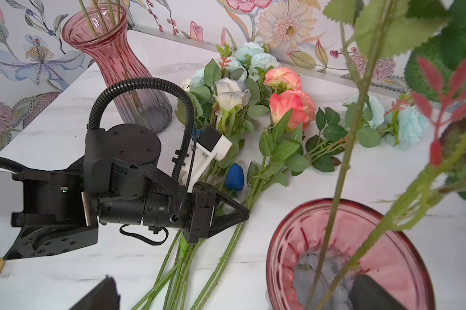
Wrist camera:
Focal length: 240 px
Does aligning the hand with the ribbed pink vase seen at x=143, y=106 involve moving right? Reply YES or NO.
NO

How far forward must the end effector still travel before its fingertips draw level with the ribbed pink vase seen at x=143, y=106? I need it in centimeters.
roughly 39.6 centimetres

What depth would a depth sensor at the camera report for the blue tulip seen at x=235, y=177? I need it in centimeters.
roughly 40.1 centimetres

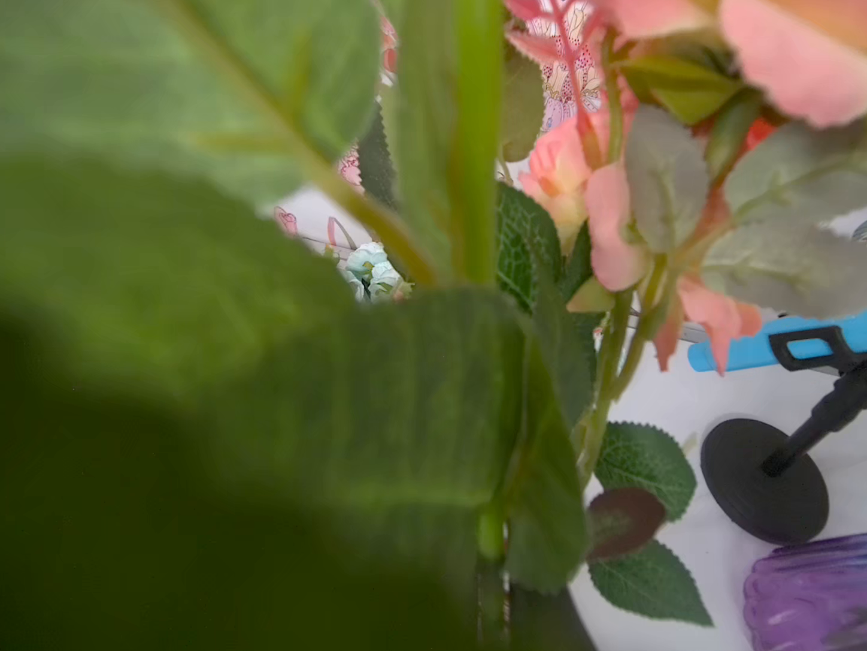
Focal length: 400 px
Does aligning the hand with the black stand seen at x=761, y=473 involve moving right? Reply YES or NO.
YES

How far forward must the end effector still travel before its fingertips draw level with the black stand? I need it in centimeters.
roughly 22.2 centimetres

